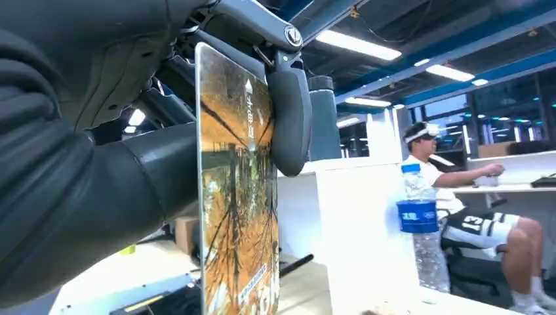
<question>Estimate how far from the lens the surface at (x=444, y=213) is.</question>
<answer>approx. 157.0 cm</answer>
